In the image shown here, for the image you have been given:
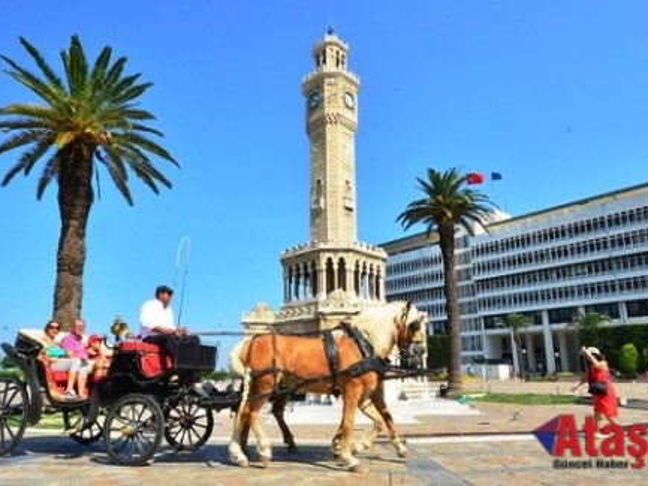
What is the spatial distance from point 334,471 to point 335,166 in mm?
37640

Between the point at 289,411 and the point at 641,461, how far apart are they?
13.7m

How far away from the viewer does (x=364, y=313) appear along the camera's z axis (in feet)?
28.2

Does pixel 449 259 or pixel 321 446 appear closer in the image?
pixel 321 446

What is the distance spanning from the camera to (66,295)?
17.7 metres

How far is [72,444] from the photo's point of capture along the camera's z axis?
10.1m

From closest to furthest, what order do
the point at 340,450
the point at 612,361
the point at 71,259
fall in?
the point at 340,450
the point at 71,259
the point at 612,361

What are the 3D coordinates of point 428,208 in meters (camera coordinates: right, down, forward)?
(6.93, -2.28, 35.19)

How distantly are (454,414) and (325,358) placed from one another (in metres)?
13.5

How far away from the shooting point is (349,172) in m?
44.5

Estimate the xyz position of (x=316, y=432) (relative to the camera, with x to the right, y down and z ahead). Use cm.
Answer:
(-20, 498, 1381)

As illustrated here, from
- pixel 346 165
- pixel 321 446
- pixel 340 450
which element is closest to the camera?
pixel 340 450

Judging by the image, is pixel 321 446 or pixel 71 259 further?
pixel 71 259

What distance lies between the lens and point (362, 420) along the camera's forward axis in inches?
671

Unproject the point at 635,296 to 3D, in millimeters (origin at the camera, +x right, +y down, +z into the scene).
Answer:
(36882, 6393, 63580)

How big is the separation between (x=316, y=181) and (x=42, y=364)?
36.8m

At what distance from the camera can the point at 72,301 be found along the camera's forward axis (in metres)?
17.8

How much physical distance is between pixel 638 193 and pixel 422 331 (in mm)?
75723

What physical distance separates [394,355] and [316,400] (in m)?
17.6

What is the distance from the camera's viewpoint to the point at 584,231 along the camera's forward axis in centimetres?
6960

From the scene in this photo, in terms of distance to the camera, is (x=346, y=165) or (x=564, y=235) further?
(x=564, y=235)

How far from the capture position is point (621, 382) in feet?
170

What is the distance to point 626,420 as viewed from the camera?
15.9 m
